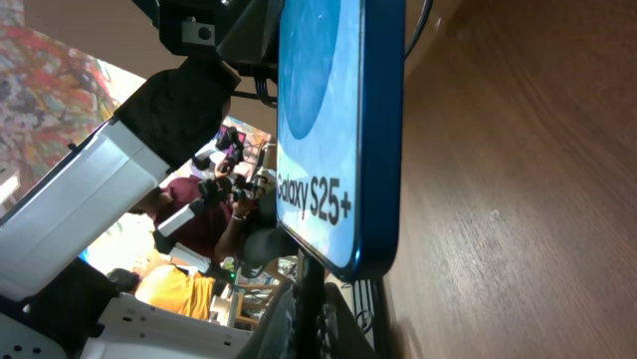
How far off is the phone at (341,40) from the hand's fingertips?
7.0 centimeters.
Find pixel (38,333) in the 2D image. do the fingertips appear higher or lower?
Higher.
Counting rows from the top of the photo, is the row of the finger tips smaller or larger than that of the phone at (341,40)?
Larger.
